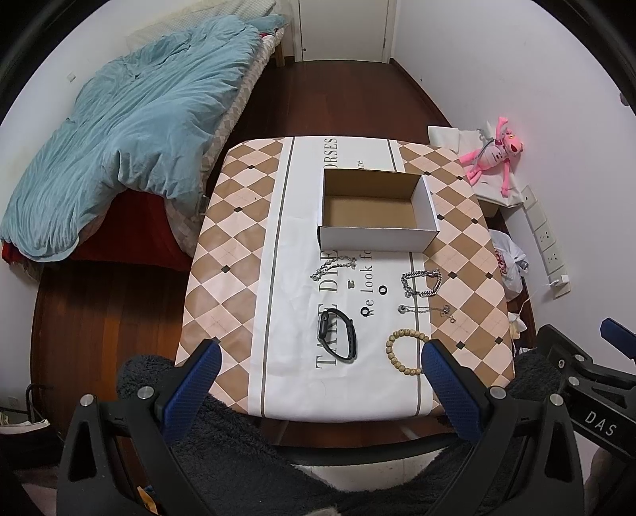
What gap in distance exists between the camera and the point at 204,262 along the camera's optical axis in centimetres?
39.1

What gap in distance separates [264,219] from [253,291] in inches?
5.28

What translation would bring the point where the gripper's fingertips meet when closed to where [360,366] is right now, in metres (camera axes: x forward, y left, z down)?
(0.192, -0.058, 0.102)

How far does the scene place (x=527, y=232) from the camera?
2.288 ft

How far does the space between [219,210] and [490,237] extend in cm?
54.1

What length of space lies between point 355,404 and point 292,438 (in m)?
0.488

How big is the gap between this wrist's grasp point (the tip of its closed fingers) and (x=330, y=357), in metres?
0.218

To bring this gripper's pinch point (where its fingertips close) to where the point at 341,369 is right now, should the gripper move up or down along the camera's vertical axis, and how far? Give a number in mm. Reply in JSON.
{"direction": "down", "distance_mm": 105}

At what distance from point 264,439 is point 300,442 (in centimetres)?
44.8

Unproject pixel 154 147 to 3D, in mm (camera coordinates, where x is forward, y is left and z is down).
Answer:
(359, 329, -245)

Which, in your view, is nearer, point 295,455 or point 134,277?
point 295,455

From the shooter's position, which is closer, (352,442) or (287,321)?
(287,321)

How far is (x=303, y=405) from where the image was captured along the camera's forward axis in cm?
30.2

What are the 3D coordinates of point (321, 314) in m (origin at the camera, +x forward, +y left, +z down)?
(0.353, -0.003, 0.065)

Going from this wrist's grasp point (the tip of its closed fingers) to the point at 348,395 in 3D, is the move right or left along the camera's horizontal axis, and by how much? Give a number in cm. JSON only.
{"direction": "right", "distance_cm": 4.0}

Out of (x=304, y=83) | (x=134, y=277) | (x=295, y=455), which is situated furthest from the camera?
(x=304, y=83)

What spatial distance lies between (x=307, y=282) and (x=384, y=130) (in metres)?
1.235

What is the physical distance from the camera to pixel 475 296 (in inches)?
14.00

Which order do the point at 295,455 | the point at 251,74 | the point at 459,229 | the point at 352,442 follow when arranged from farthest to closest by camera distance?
the point at 251,74, the point at 352,442, the point at 459,229, the point at 295,455

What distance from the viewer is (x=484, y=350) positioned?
31.8cm

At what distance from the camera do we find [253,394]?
1.007 feet

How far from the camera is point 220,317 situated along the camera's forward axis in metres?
0.353

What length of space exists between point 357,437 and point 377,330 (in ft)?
1.706

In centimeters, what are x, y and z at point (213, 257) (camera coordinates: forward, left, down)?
(39.5, 18.3, -2.2)

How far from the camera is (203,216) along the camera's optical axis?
1.670 ft

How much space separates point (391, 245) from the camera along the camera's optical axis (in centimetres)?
37.5

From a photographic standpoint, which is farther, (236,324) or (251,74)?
(251,74)
